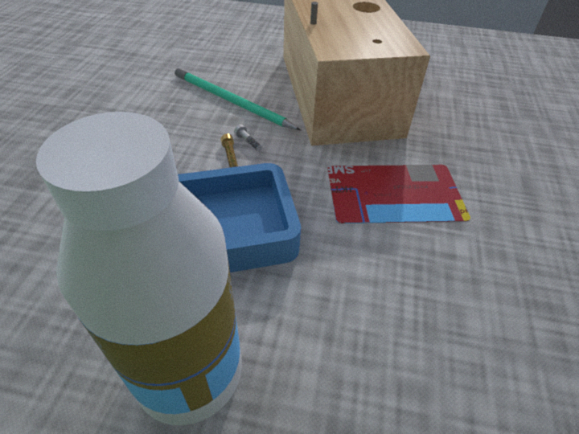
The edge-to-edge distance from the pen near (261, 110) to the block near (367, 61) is 0.2 inches.
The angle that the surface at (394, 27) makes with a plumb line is 90 degrees.
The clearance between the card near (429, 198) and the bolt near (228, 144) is 2.4 inches.
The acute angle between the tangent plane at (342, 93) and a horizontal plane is 90 degrees.
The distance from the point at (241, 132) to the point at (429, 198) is 5.6 inches.
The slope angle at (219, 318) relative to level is 90 degrees.
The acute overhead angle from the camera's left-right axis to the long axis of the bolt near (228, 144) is 76 degrees.
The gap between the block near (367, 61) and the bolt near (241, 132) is 1.5 inches.
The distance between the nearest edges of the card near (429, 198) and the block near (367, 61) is 1.0 inches.
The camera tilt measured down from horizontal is 47 degrees.
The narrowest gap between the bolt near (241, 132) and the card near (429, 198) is 2.0 inches.
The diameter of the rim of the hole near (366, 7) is 0.9 inches.
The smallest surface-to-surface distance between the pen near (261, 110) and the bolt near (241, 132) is 0.9 inches.
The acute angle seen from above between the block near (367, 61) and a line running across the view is 81 degrees.
